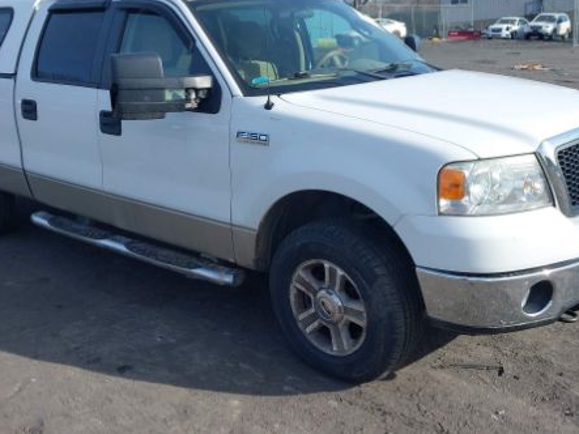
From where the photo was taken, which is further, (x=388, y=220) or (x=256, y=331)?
(x=256, y=331)

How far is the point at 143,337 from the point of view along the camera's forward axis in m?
4.25

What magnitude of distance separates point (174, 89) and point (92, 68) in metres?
1.18

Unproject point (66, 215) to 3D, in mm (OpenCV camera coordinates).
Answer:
(-1864, -16, 5727)

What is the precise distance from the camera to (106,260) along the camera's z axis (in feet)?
18.4

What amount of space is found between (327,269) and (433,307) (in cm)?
62

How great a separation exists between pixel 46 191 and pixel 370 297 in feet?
9.84

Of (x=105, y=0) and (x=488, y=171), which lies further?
(x=105, y=0)

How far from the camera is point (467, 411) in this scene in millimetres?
3384

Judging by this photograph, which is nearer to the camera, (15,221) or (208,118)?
(208,118)

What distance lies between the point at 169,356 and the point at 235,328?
50 centimetres

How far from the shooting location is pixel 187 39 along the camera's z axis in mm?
4069

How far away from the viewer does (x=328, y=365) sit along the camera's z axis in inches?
144

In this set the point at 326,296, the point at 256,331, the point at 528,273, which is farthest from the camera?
the point at 256,331

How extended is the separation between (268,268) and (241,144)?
2.45 feet

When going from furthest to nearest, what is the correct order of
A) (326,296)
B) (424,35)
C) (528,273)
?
1. (424,35)
2. (326,296)
3. (528,273)

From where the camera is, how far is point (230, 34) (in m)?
4.09

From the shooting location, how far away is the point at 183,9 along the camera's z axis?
415 cm

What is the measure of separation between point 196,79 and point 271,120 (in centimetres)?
52

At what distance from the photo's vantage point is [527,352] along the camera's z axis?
154 inches

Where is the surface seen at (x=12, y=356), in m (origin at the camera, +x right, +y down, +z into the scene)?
(-1.64, 0.82, 4.07)

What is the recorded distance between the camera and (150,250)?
4462 mm

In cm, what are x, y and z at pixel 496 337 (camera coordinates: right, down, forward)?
(123, 72, 411)
